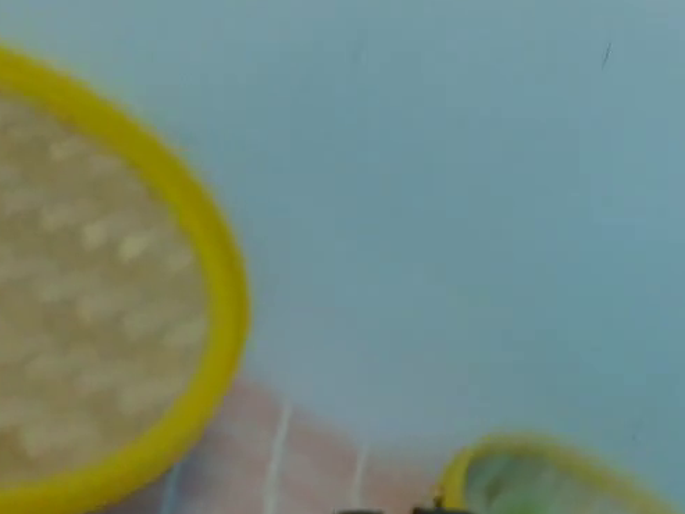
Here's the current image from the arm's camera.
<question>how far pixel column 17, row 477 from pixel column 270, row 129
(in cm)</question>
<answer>~23.5 cm</answer>
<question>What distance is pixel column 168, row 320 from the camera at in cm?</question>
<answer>~51.8 cm</answer>
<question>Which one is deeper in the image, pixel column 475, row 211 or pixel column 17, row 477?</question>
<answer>Pixel column 475, row 211</answer>
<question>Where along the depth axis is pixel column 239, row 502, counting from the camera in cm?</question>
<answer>~55.1 cm</answer>
